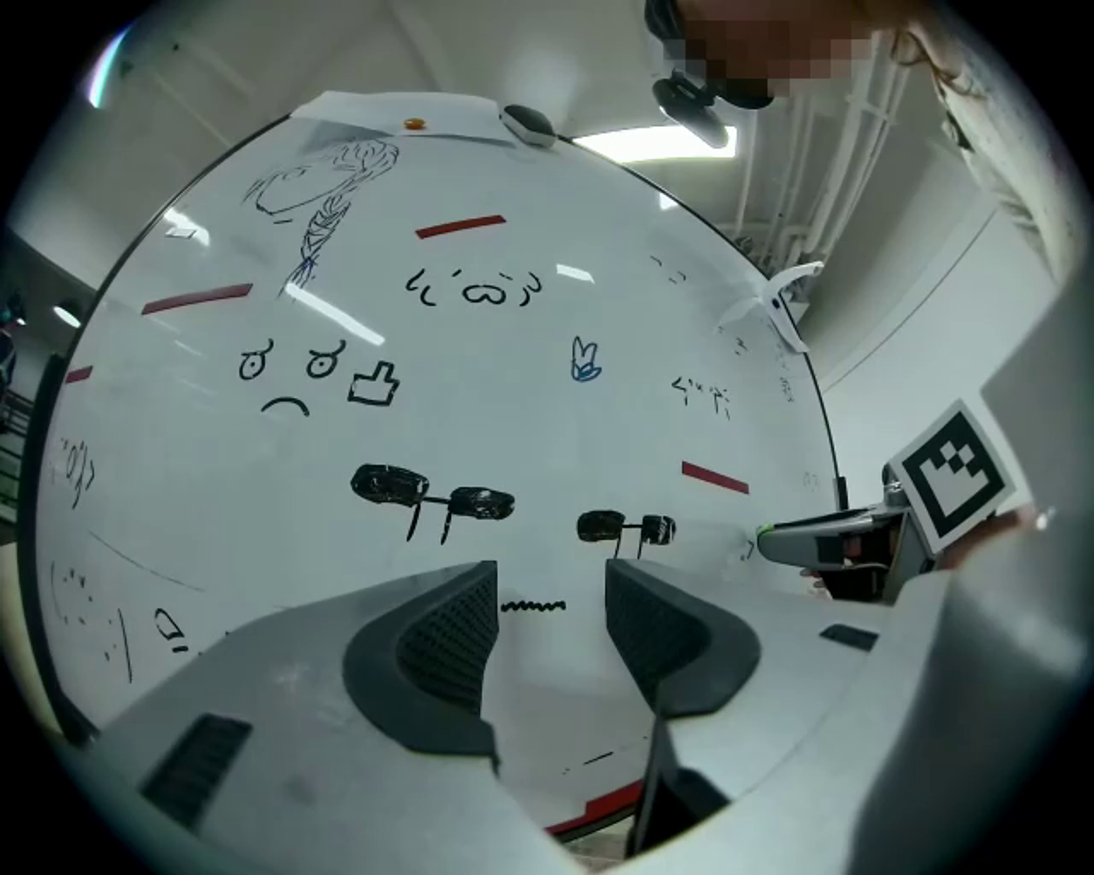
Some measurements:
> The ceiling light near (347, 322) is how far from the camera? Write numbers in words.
twelve centimetres
